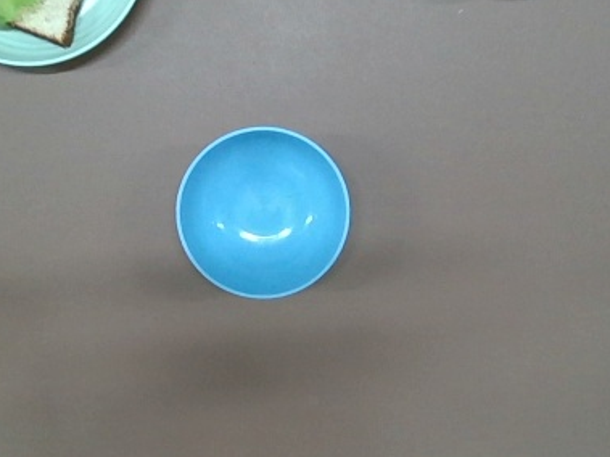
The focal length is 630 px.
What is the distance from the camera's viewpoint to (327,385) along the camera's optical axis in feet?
1.850

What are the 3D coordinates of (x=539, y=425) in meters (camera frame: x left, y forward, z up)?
(-0.217, 0.582, -0.183)

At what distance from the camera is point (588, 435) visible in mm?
586

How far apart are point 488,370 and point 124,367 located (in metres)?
0.329

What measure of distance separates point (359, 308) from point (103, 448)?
0.269 metres

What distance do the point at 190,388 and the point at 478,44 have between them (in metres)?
0.388

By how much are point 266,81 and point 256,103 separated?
20 mm

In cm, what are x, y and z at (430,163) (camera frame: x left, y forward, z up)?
(-10.6, 54.0, 5.5)

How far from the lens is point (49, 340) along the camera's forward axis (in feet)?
1.780

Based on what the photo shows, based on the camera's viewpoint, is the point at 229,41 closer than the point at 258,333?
Yes

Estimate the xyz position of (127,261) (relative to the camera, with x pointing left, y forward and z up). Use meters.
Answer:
(0.155, 0.536, -0.029)

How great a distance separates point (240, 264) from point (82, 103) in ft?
0.619

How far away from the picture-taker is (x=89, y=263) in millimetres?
534

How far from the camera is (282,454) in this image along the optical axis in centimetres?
57.1

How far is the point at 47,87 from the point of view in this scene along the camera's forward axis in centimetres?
51.1

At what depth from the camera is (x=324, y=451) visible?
573 mm

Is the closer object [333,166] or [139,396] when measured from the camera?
[333,166]

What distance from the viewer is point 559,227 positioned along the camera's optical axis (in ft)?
1.818

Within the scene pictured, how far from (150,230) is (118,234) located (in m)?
0.028

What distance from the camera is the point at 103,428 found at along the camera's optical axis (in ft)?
1.830

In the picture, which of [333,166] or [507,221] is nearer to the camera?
[333,166]
